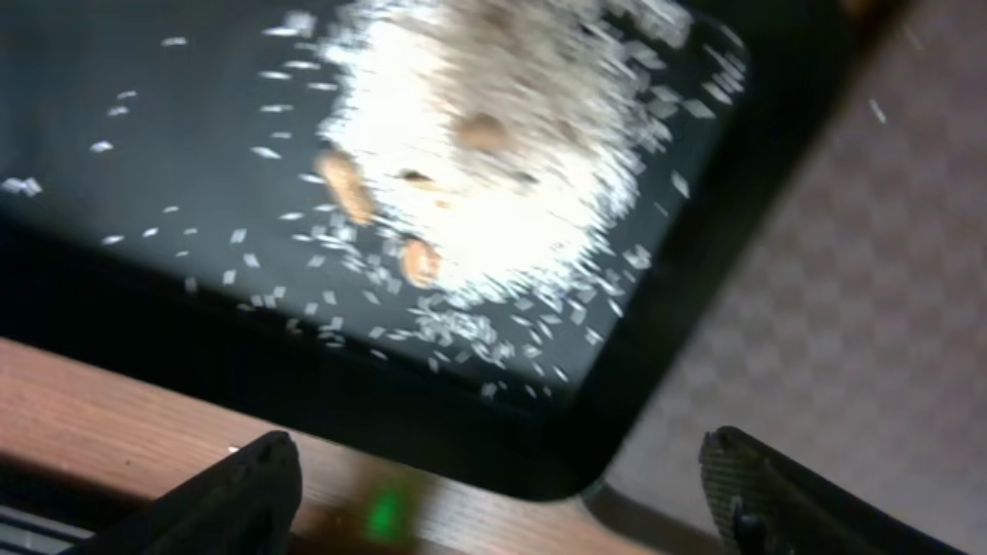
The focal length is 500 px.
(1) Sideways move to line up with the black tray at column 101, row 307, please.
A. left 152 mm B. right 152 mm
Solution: A
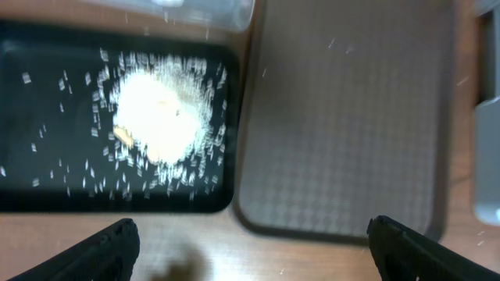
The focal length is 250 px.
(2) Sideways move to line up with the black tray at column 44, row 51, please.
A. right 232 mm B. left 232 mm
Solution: B
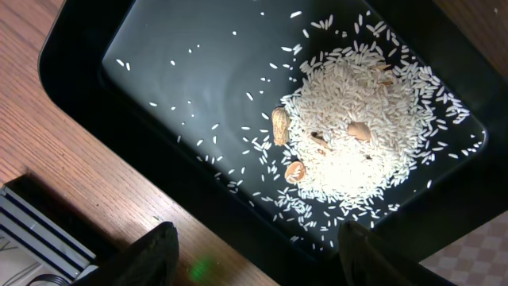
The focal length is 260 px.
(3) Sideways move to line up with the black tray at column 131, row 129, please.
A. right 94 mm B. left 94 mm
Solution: B
